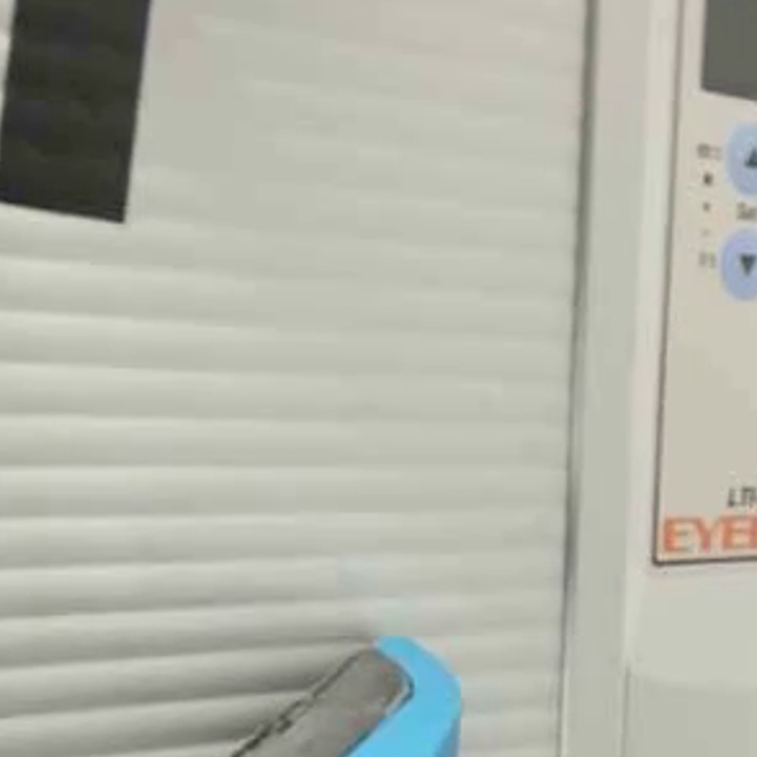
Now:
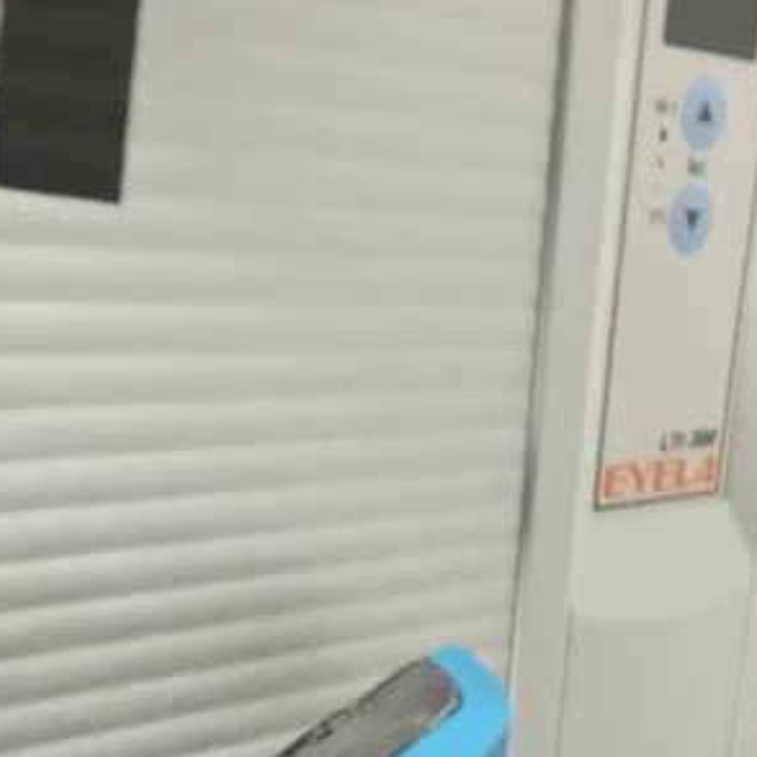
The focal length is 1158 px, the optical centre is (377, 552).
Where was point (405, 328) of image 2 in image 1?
[427, 358]
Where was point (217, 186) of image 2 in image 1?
[225, 211]
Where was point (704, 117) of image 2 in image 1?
[753, 162]
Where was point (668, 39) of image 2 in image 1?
[706, 86]
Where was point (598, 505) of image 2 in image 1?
[657, 561]
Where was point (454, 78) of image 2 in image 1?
[471, 116]
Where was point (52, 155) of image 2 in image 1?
[58, 175]
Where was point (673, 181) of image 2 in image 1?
[723, 225]
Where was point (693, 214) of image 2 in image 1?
[749, 259]
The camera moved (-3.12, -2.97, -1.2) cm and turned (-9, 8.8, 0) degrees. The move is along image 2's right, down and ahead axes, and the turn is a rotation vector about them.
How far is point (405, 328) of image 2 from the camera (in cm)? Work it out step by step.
Same point in image 1: (427, 358)
Lens distortion: small
With the camera's turn undone = (427, 358) rotated by (9, -8.8, 0) degrees = (247, 162)
Parallax in y = 162 - 328 = -166 px
Pixels from centre = 162 - 552 = -390 px
Depth = (focal length × move down - pixels from centre × move ahead) / parallax = (1158 × (-2.97) - (-390) × (-1.2)) / (-166) = (-3439.26 - 468) / (-166) = -3907.26 / (-166) = 23.5 cm
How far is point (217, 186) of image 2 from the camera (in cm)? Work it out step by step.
Same point in image 1: (225, 211)
Lens distortion: small
With the camera's turn undone = (225, 211) rotated by (9, -8.8, 0) degrees = (23, -14)
Parallax in y = -14 - 186 = -200 px
Pixels from centre = -14 - 552 = -566 px
Depth = (focal length × move down - pixels from centre × move ahead) / parallax = (1158 × (-2.97) - (-566) × (-1.2)) / (-200) = (-3439.26 - 679.2) / (-200) = -4118.46 / (-200) = 20.6 cm
